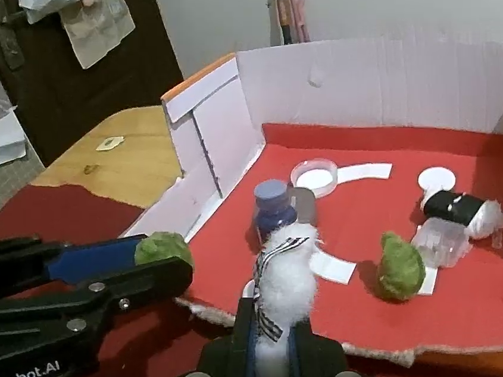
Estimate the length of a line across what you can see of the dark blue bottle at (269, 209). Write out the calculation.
Real span ≈ 2.5 cm
Edge pixels: (254, 215), (290, 203)
Span in pixels = sqrt((290 - 254)^2 + (215 - 203)^2) = 38 px
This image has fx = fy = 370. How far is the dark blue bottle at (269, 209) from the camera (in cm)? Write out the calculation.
Distance = focal length * real span / span in pixels = 370 * 2.5 / 38 = 24.3 cm
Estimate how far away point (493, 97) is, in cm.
24.7
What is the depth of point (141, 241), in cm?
17.6
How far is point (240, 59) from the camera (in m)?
0.33
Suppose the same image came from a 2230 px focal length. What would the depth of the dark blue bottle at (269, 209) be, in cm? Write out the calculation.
Distance = focal length * real span / span in pixels = 2230 * 2.5 / 38 = 146.7 cm
